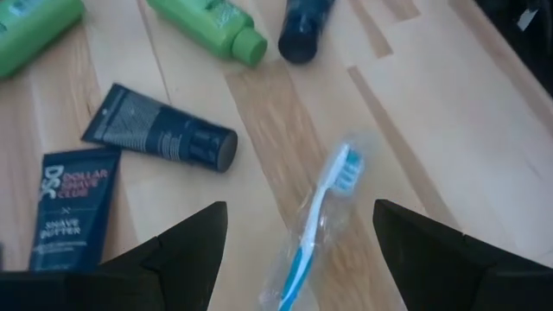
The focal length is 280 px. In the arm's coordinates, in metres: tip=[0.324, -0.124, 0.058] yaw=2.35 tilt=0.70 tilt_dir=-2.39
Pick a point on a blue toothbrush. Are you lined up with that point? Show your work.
Blue toothbrush: pixel (312, 219)
Spot straight below the gripper: (291, 229)
Gap right in the picture ≈ 0.013 m
Gap up in the picture ≈ 0.006 m
Picture right, in the arm's axes = (cos(yaw), sin(yaw)) = (cos(2.35), sin(2.35)) = (-0.703, 0.711)
Picture up, in the arm's axes = (-sin(yaw), cos(yaw)) = (-0.711, -0.703)
Move = gap right · picture right + gap up · picture up = 0.013 · (-0.703, 0.711) + 0.006 · (-0.711, -0.703) = (-0.013, 0.005) m
Target = tip + move = (0.324, -0.124) + (-0.013, 0.005) = (0.311, -0.119) m
Length of the move = √((-0.013)² + 0.005²) = 0.014 m
Lined up (within 0.02 m)? 0.014 < 0.02, so yes
